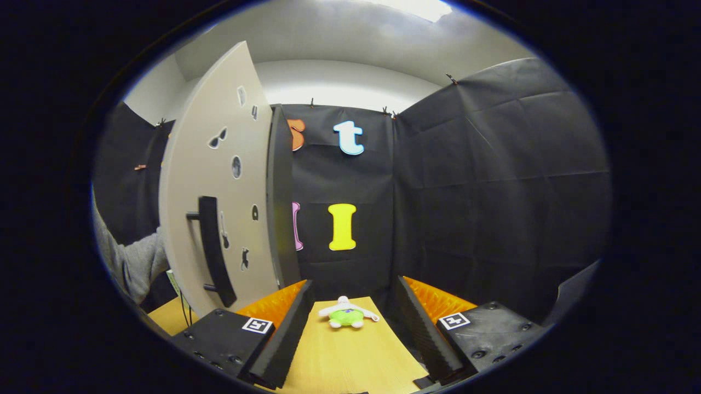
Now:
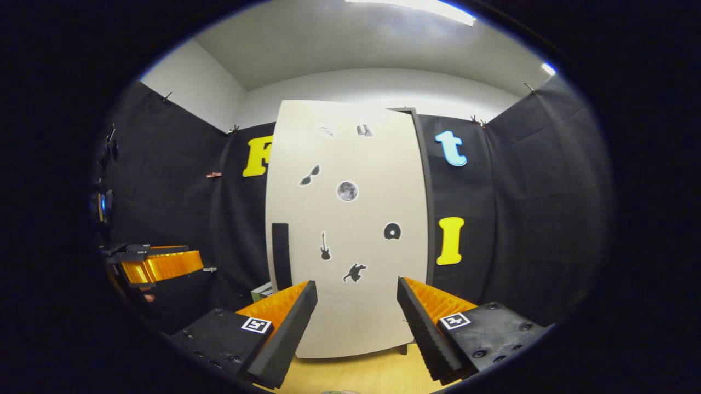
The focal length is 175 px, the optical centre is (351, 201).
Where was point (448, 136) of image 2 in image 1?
[348, 126]
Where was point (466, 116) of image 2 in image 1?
[377, 107]
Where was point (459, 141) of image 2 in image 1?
[359, 131]
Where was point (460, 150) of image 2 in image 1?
[358, 140]
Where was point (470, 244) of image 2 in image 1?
[364, 231]
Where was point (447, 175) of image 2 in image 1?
[339, 163]
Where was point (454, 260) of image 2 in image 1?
[347, 246]
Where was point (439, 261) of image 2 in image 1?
[332, 247]
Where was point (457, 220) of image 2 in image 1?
[349, 207]
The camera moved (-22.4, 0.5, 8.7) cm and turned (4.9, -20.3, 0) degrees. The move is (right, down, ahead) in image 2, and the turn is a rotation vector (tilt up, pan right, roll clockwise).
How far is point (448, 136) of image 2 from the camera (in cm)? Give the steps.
In image 1: (348, 126)
Lens distortion: too large to triangulate
Depth ~ 77.7 cm
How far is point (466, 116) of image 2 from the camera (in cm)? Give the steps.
In image 1: (377, 107)
Lens distortion: too large to triangulate
Depth ~ 81.9 cm
